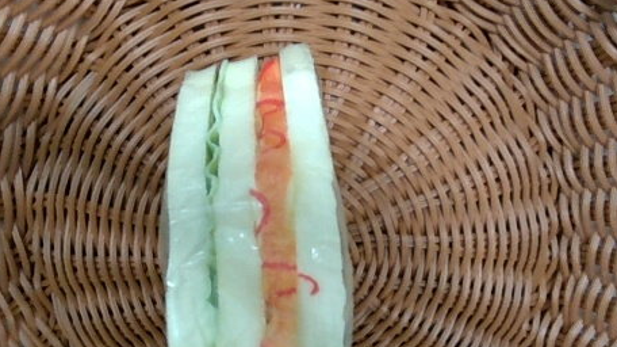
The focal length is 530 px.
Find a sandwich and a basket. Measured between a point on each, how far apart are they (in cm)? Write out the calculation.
Sandwich: pixel (257, 267), depth: about 13.7 cm
Basket: pixel (514, 214), depth: about 21.0 cm
Offset in the image plane: about 9.8 cm
Depth offset = 21.0 - 13.7 = 7.3 cm
Total distance = sqrt(offset in the image plane^2 + depth offset^2) = sqrt(9.8^2 + 7.3^2) = 12.2 cm
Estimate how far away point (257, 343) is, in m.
0.130
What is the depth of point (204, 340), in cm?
13.1
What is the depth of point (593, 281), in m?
0.202
